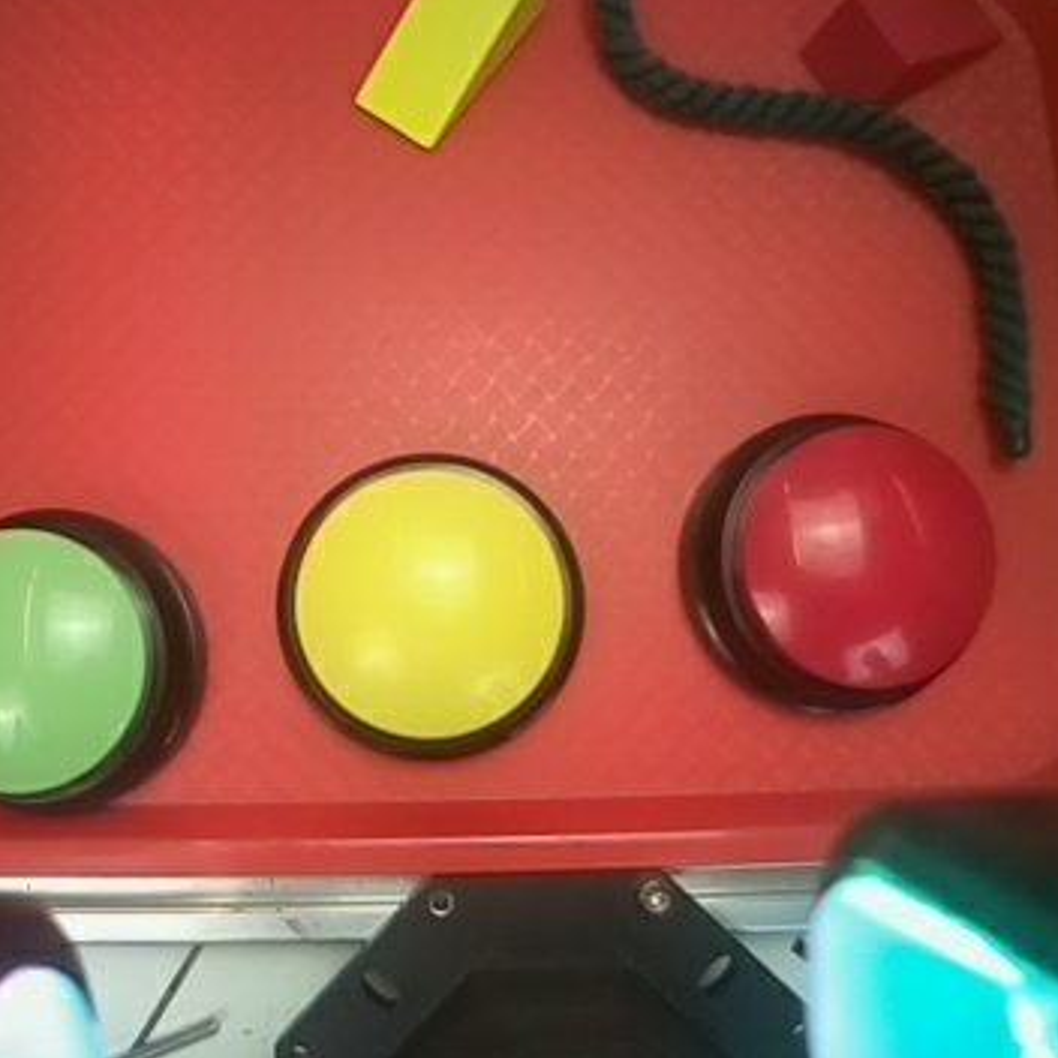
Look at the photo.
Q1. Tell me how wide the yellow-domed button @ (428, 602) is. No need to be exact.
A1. 8 cm.

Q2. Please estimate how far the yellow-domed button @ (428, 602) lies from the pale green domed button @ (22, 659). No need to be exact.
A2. 11 cm.

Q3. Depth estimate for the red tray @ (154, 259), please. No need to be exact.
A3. 30 cm.

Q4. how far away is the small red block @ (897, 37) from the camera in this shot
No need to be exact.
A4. 29 cm.

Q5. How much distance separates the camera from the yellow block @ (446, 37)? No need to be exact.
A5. 29 cm.

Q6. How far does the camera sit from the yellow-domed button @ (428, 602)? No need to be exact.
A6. 26 cm.

